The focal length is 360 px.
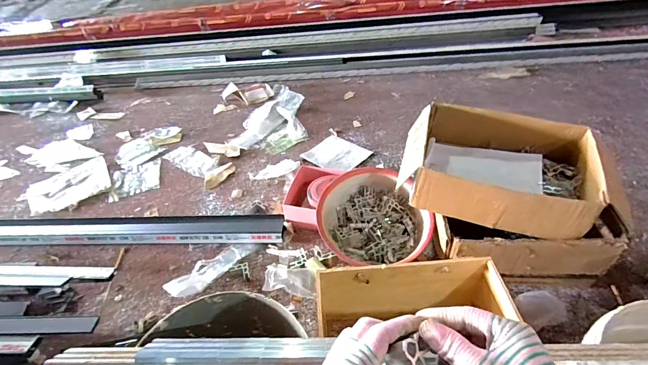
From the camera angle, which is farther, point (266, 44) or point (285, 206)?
point (266, 44)

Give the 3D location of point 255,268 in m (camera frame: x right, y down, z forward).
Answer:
(-0.197, 0.248, 1.046)

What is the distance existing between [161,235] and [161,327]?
63.0cm

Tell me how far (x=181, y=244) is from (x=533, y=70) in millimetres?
1847

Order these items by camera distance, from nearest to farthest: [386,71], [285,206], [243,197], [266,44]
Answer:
[285,206] < [243,197] < [386,71] < [266,44]

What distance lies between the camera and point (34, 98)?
1.994m

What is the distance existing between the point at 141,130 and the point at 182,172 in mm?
493

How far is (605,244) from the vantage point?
79.2 centimetres

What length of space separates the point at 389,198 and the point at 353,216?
0.119 meters

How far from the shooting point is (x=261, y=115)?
1.701 meters

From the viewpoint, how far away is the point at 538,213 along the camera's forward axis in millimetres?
782

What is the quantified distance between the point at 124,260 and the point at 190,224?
218 mm

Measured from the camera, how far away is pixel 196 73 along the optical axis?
2180 mm

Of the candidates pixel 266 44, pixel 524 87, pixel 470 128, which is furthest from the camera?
pixel 266 44

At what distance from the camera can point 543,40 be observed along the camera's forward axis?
207.4 cm

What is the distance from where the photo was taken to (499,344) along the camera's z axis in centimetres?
31.1

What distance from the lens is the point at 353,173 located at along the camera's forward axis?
1030 mm

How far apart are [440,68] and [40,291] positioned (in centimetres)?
188.0

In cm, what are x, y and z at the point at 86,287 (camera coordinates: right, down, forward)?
(-68.6, 30.2, 104.8)

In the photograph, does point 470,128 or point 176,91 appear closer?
point 470,128

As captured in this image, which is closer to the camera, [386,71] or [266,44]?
[386,71]

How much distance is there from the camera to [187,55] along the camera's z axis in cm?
223.7

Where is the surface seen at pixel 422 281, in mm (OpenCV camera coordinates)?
(216, 216, 794)
